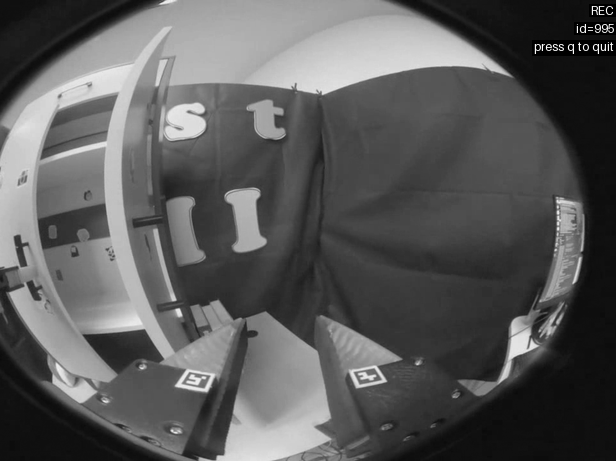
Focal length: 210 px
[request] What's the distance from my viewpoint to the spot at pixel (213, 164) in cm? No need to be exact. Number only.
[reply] 41
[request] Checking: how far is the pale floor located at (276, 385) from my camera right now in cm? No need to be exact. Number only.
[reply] 24
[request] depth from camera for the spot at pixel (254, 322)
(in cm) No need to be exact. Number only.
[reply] 45
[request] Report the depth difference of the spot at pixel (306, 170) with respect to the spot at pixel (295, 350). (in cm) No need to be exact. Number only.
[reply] 21
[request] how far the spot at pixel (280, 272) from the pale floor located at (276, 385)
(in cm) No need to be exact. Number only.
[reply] 32
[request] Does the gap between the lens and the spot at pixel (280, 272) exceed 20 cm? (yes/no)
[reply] Yes.
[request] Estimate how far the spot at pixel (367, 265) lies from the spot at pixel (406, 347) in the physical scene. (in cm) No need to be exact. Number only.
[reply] 27
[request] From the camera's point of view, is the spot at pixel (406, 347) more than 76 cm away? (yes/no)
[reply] No.
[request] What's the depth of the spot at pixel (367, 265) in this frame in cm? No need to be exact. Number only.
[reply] 49
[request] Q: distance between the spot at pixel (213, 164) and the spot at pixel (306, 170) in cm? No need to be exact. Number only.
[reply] 25
